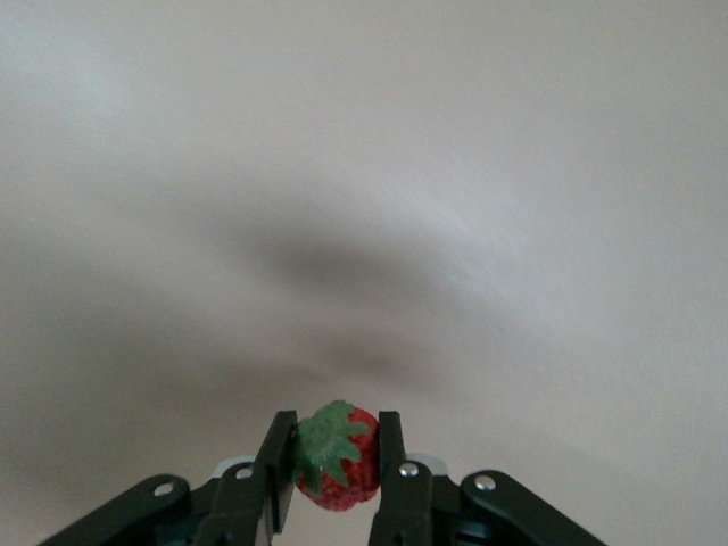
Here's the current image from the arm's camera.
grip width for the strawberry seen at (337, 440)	2.7 cm
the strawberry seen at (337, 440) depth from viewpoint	13.5 cm
